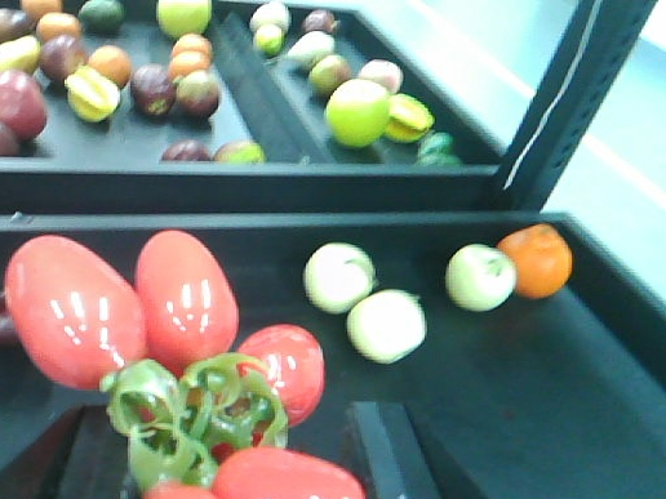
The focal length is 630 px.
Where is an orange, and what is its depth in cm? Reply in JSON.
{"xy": [540, 254], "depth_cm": 83.5}
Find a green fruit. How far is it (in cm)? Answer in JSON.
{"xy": [356, 112], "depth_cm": 106.7}
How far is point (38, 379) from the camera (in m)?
0.641
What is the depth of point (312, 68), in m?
1.246
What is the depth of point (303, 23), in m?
1.441
